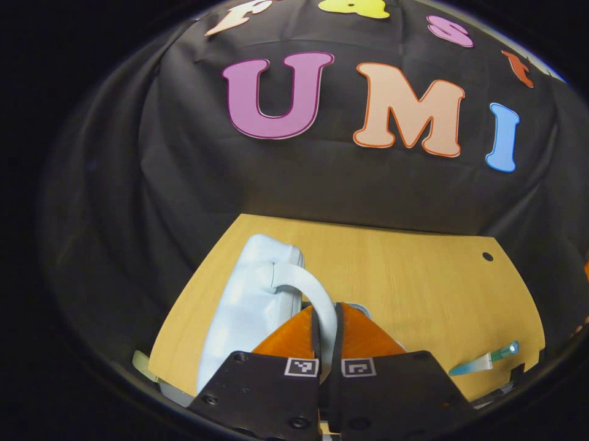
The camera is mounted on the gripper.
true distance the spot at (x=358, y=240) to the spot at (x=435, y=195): 316 mm.
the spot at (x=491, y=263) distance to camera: 429 mm.
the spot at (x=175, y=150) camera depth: 624 mm.
